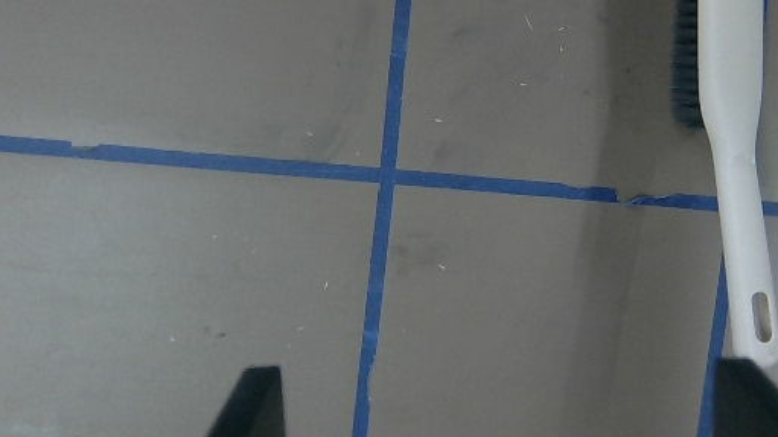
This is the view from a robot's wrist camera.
[request] Distance and direction, both horizontal and vertical, from the gripper's aim to the beige brush at (x=726, y=92)?
[reply] 15.4 centimetres right, 5.0 centimetres up.
[request] Guess how far the beige brush at (x=726, y=92) is from the lens.
[reply] About 41.3 centimetres.
